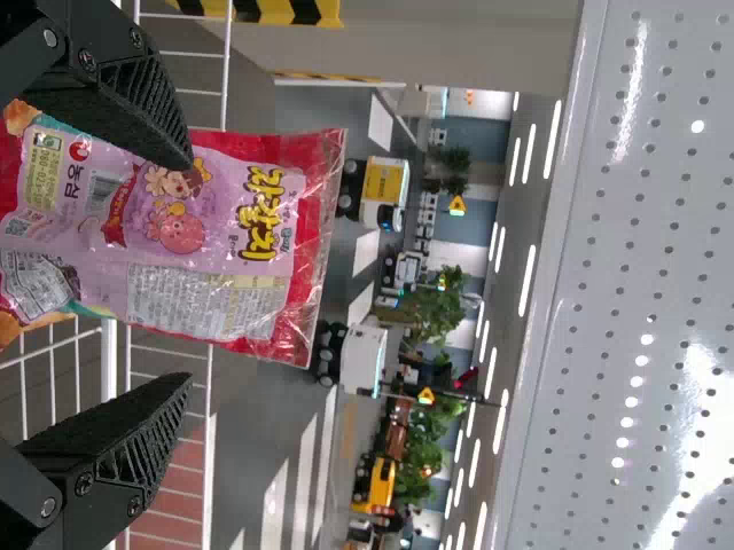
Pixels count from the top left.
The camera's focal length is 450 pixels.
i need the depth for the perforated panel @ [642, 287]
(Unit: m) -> 0.308 m
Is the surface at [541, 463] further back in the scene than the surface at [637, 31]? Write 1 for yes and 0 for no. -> 1
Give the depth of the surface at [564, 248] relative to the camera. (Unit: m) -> 0.311 m
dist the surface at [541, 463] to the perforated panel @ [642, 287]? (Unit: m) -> 0.150 m
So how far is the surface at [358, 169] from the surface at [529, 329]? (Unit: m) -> 4.542 m
